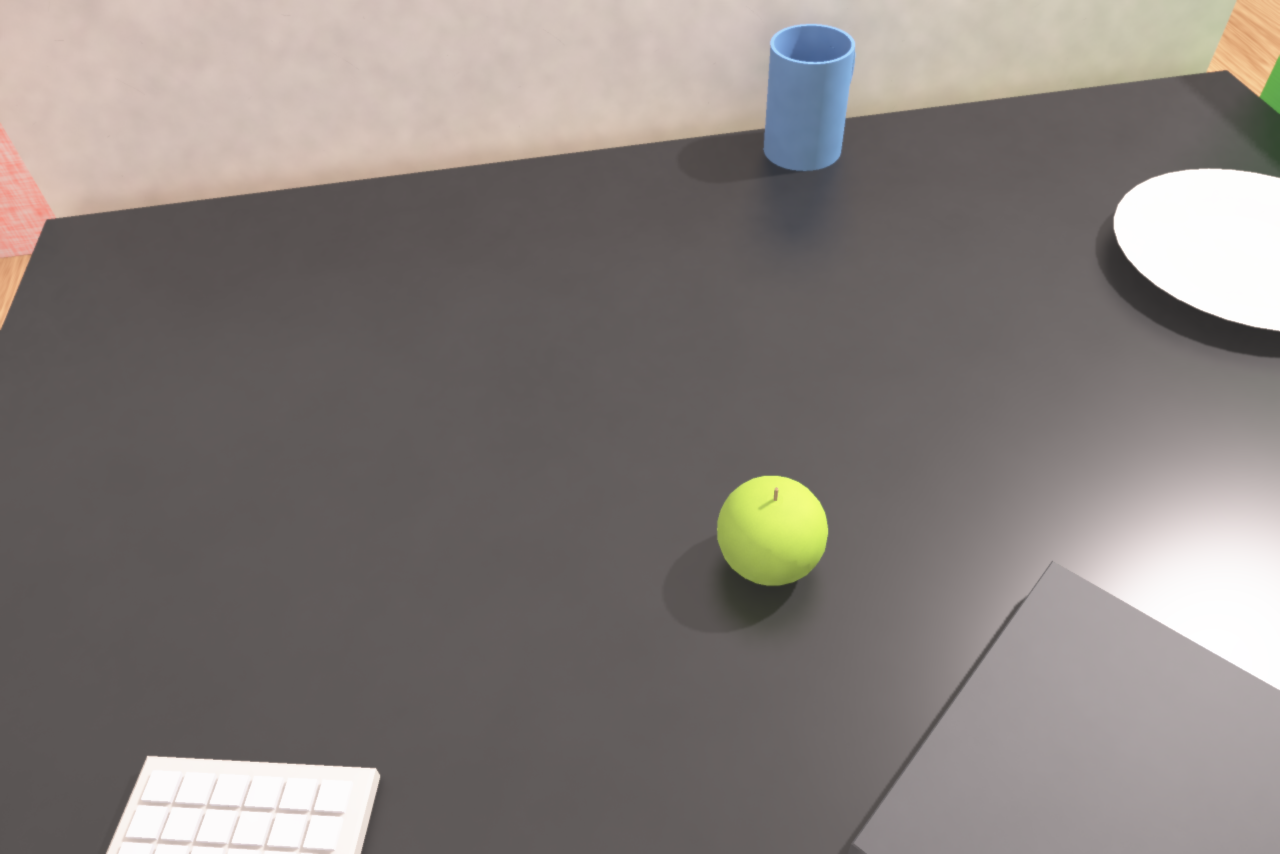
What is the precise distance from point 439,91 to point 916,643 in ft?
2.20

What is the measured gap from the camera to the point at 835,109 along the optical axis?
2.862 ft

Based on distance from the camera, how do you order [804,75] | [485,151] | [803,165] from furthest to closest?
[485,151], [803,165], [804,75]

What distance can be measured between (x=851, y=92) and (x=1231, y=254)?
393 mm

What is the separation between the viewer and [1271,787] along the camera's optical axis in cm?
48.4

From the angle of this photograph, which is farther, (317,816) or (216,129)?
(216,129)

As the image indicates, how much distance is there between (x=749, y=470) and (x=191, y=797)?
0.39 metres

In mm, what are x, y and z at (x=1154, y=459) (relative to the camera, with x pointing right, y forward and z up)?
(354, 663, -22)

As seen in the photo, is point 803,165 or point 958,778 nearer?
point 958,778

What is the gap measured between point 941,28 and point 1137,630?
2.171 ft

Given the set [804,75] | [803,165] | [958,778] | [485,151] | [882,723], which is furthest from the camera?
[485,151]

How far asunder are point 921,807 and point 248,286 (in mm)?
666

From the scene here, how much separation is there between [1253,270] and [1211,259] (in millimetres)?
32

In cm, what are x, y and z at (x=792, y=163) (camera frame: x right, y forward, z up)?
(14.4, 90.9, 24.9)

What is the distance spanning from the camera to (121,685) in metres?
0.58

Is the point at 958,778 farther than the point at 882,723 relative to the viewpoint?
No

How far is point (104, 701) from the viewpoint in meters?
0.57

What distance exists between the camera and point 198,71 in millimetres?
870

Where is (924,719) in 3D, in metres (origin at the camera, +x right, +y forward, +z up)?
(0.161, 0.544, -0.165)

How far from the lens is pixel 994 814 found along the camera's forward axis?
0.48 m

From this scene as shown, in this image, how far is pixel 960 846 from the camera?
18.52 inches

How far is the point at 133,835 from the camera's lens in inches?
19.70

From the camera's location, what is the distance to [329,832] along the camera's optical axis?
49.8cm
